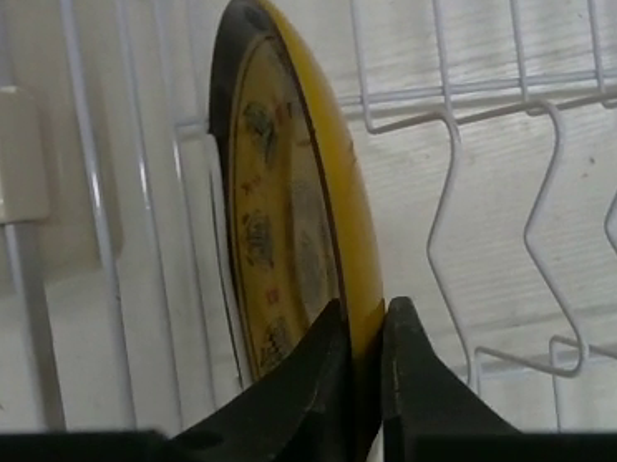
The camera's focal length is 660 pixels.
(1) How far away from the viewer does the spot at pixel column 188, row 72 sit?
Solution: 10.6 inches
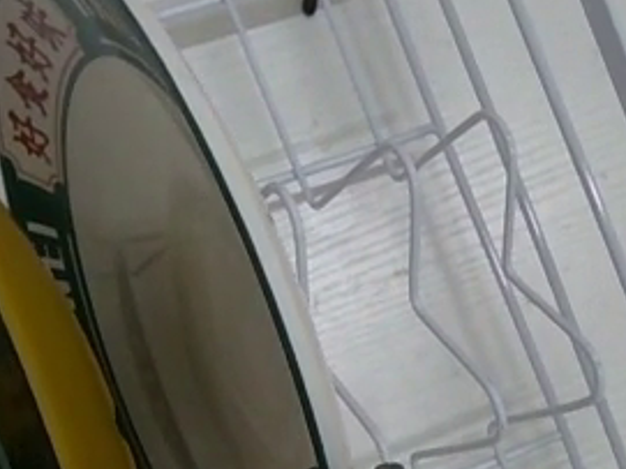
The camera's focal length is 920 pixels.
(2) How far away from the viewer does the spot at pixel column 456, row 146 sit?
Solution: 13.0 inches
